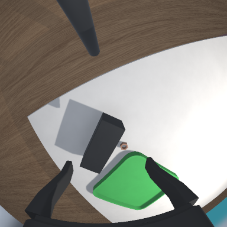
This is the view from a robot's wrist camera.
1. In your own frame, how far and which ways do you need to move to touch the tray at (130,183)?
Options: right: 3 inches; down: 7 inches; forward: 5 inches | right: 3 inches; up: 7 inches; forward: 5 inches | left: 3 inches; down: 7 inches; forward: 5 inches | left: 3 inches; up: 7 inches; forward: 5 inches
right: 3 inches; down: 7 inches; forward: 5 inches
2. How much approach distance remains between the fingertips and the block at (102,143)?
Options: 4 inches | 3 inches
3 inches
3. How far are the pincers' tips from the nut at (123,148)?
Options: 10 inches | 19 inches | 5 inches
5 inches
